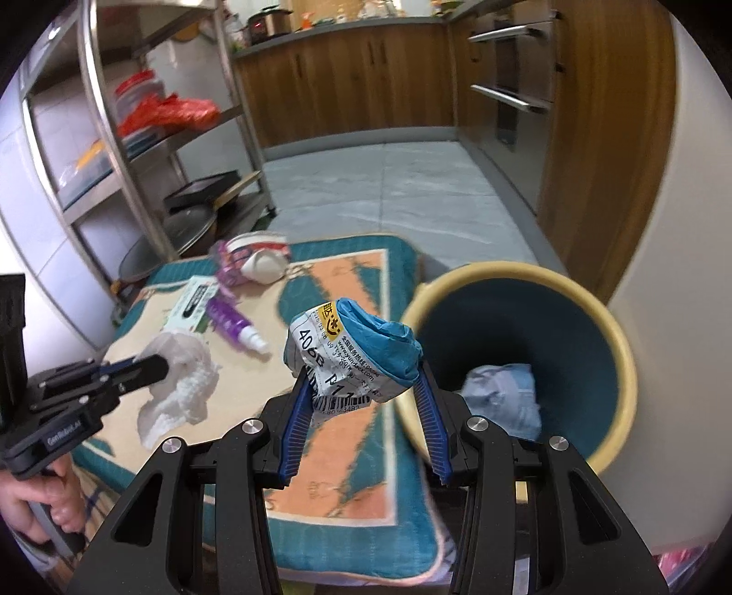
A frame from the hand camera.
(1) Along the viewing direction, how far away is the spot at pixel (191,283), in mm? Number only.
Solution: 384
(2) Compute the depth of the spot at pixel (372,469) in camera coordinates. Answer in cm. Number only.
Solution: 20.3
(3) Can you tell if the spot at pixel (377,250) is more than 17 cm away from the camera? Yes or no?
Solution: Yes
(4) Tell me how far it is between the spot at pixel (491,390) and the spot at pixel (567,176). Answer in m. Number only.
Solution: 0.463
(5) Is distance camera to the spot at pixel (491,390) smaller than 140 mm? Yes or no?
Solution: No
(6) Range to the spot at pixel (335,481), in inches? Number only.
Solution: 7.8
